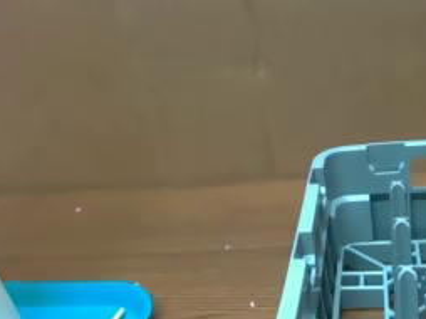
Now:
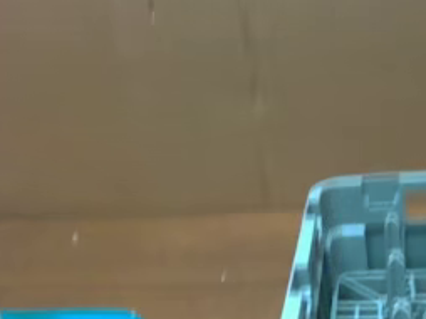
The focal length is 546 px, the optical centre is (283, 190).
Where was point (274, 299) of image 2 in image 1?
[277, 267]
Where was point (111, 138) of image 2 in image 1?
[112, 109]
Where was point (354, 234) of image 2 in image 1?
[359, 203]
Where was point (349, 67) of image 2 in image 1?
[353, 34]
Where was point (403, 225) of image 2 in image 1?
[408, 194]
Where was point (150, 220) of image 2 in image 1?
[153, 192]
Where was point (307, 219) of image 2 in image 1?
[311, 188]
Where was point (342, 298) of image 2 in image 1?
[347, 267]
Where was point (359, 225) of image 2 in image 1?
[364, 195]
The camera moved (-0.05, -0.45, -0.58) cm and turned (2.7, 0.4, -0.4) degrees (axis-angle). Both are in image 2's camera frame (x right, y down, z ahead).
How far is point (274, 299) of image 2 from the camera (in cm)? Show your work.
In image 1: (277, 267)
Lens distortion: small
Corrected for the turn = (277, 267) rotated by (-2.7, -0.4, 0.4) degrees = (272, 293)
Disparity in y = 293 - 299 = -6 px, too small to triangulate
Depth by eye: about 47.9 cm
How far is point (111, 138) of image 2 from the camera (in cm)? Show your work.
In image 1: (112, 109)
Lens distortion: small
Corrected for the turn = (112, 109) rotated by (-2.7, -0.4, 0.4) degrees = (109, 134)
Disparity in y = 134 - 138 = -4 px, too small to triangulate
Depth by eye: about 66.1 cm
